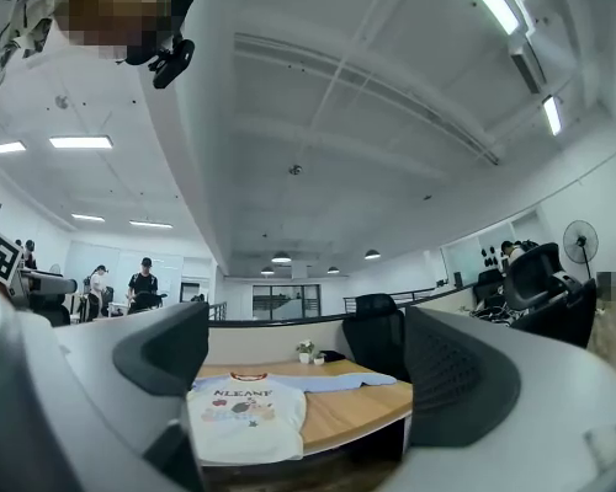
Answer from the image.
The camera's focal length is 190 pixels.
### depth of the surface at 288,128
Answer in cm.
Maybe 245.0 centimeters.

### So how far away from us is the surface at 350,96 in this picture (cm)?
Depth: 195.2 centimeters.

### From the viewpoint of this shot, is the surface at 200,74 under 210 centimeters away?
Yep

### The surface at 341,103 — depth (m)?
Looks like 2.070 meters.

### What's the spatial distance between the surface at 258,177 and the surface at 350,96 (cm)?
224.6 centimeters

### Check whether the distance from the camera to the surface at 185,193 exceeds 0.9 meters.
Yep

